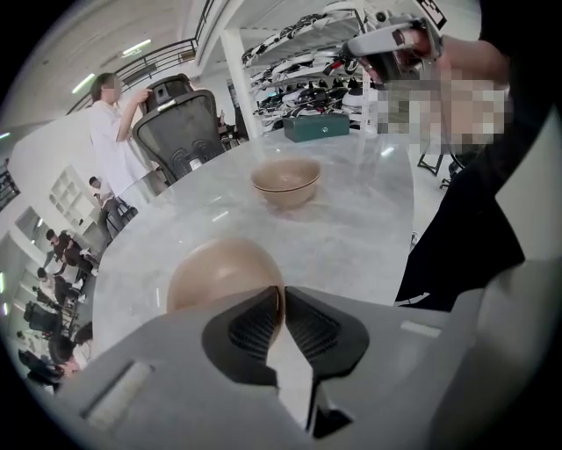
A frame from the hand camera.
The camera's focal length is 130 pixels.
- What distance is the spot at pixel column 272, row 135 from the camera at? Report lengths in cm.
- approximately 59.5 centimetres
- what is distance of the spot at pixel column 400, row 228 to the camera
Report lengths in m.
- approximately 0.162 metres
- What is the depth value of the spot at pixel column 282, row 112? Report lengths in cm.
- approximately 145.1 centimetres
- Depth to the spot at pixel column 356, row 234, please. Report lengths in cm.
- approximately 17.2 centimetres
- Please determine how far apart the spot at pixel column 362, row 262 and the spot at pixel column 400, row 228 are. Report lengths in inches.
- approximately 3.7 inches
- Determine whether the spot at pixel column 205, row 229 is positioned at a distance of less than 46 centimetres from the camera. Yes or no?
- yes
